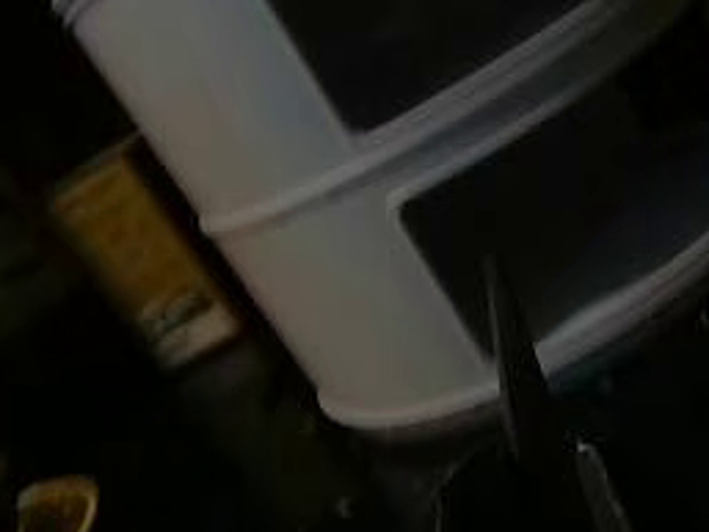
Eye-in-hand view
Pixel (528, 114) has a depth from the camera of 41.8 cm.
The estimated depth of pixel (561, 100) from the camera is 42.0 cm.
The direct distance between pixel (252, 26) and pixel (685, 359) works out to 19.7 cm.
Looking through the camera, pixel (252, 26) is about 41.3 cm away.
